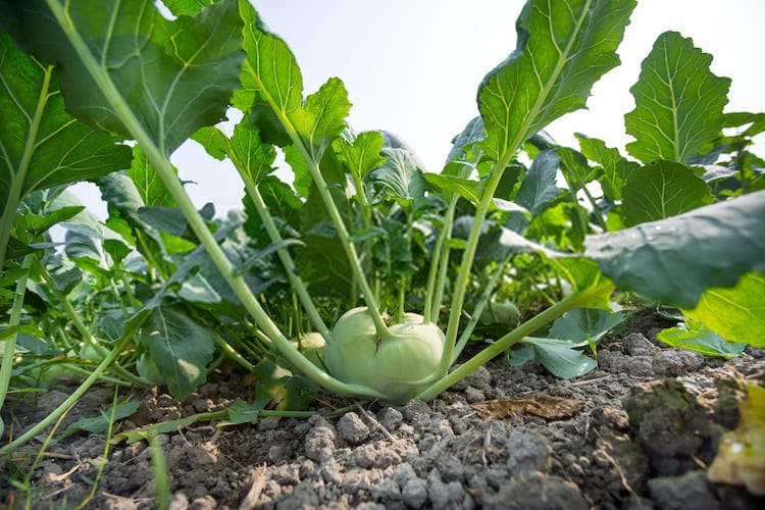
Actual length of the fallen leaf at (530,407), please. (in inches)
around 3 in

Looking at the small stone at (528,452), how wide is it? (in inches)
around 1 in

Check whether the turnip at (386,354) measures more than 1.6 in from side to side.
yes

